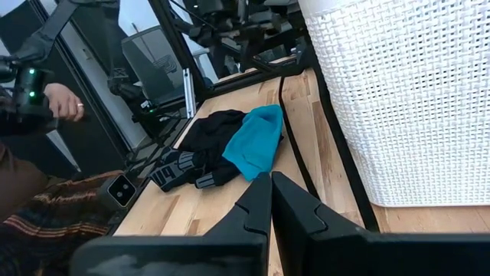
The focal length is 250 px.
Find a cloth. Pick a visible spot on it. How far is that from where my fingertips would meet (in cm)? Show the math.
Where the fingertips would meet: pixel (272, 181), depth ~ 10.9 cm
Cloth: pixel (250, 149), depth ~ 37.9 cm
Forward = object depth - fingertip depth = 37.9 - 10.9 = 27.0 cm
Right of the fingertips ~ -0.8 cm
Down from the fingertips ~ -0.3 cm
Total distance = sqrt(forward**2 + right**2 + down**2) = sqrt(27.0**2 + (-0.8)**2 + (-0.3)**2) = 27.0 cm
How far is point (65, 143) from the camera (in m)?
2.303
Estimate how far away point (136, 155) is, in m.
2.576
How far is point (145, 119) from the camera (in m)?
0.849
